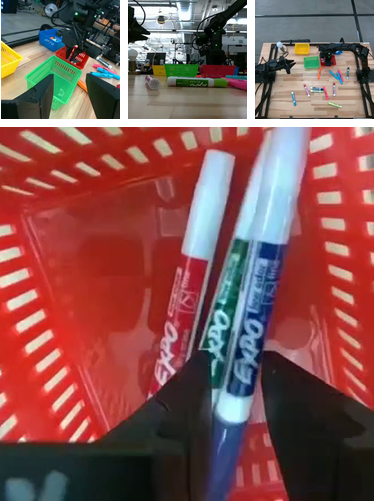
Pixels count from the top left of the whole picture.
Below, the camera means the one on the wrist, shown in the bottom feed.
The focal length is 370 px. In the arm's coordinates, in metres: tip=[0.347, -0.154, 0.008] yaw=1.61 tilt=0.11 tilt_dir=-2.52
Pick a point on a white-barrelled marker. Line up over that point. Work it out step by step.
White-barrelled marker: pixel (258, 265)
Spot straight below the gripper: (236, 357)
Offset right in the image ~ 0.005 m
Offset up in the image ~ 0.029 m
Image right, in the arm's axes = (cos(yaw), sin(yaw)) = (cos(1.61), sin(1.61)) = (-0.039, 0.999)
Image up, in the arm's axes = (-sin(yaw), cos(yaw)) = (-0.999, -0.039)
Move = offset right * image right + offset up * image up = 0.005 * (-0.039, 0.999) + 0.029 * (-0.999, -0.039) = (-0.029, 0.004) m
Goal = tip + move = (0.347, -0.154) + (-0.029, 0.004) = (0.318, -0.150) m
Length of the move = sqrt((-0.029)**2 + 0.004**2) = 0.029 m
Lined up before the move (within 0.02 m)? 0.029 >= 0.02, so no
